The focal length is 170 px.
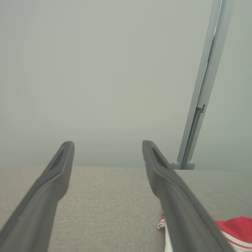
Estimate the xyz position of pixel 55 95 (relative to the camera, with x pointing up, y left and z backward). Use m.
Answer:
(0.111, 0.262, -0.621)

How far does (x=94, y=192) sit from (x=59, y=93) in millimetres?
420

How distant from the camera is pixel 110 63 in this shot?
62.2 centimetres

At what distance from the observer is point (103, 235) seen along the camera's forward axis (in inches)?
9.92

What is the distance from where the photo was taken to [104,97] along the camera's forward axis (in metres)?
0.654

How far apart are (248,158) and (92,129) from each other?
0.742 metres

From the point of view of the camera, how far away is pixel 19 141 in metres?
0.647

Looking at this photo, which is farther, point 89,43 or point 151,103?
point 151,103

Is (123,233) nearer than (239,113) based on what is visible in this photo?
Yes

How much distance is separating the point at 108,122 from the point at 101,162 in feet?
0.587

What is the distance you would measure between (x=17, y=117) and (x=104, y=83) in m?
0.358

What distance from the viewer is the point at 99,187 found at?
1.185 ft

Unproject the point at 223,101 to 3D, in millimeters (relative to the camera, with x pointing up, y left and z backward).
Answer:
(97, -398, -735)

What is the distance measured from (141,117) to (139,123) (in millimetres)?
26

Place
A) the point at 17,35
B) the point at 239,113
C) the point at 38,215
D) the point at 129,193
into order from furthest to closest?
the point at 239,113 > the point at 17,35 > the point at 129,193 > the point at 38,215

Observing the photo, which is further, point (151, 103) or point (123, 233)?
point (151, 103)

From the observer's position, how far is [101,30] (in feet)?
1.916

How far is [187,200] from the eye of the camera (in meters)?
0.068

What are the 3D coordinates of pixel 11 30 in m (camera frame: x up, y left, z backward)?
(0.313, 0.374, -0.532)

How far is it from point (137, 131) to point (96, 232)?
0.493 m

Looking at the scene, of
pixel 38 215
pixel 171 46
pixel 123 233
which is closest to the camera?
pixel 38 215

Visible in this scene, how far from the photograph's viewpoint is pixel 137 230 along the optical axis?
0.268 m

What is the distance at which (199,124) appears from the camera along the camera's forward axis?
0.753 m
